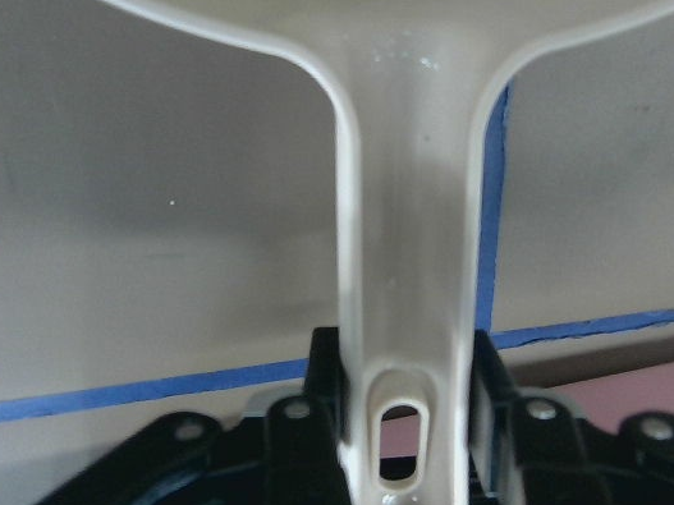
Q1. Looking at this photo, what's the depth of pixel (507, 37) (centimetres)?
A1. 13.5 cm

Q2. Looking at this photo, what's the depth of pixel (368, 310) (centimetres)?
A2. 15.3 cm

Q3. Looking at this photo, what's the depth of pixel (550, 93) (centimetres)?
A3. 19.8 cm

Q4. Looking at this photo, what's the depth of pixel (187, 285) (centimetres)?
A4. 20.8 cm

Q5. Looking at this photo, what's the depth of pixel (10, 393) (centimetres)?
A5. 21.6 cm

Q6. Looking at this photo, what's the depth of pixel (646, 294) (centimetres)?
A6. 24.1 cm

